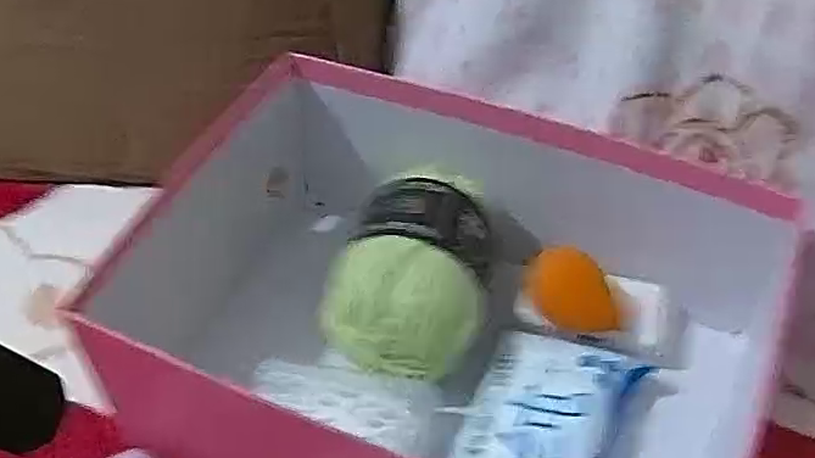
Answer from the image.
Operator: If this shot were displayed unmirrored, unlike a selfie preview, is the yarn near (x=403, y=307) on the left or right of the orange sponge egg near (x=573, y=290)? Answer in JSON.
Robot: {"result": "left"}
Operator: Someone directly in front of the camera, looking back at it, wants to face the box near (x=207, y=290). Should they turn right or left? Answer in JSON.
Robot: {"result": "right"}
Operator: If you traced a finger across the picture starting from its left side, would it hit the orange sponge egg near (x=573, y=290) after the yarn? Answer in JSON.
Robot: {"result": "yes"}
Operator: If a list named the orange sponge egg near (x=573, y=290) as the bulky one and the yarn as the compact one, would the list contain an error? Answer in JSON.
Robot: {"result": "yes"}
Operator: Scanned at equal distance, which of the orange sponge egg near (x=573, y=290) or the yarn would fill more pixels of a time-of-flight sensor's image? Answer in JSON.
Robot: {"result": "the yarn"}
